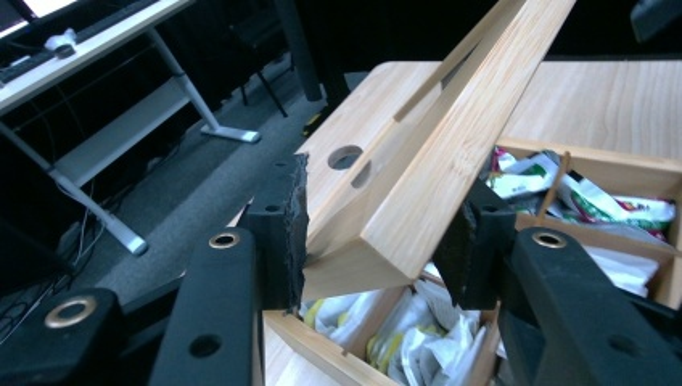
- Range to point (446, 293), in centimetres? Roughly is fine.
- approx. 22 centimetres
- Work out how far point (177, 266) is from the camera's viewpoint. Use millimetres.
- approx. 1401 millimetres
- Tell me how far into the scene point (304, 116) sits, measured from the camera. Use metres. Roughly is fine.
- approx. 1.90 metres
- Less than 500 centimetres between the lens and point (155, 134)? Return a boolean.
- true
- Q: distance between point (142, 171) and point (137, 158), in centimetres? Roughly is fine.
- approx. 8 centimetres
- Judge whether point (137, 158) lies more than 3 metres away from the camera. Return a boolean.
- false
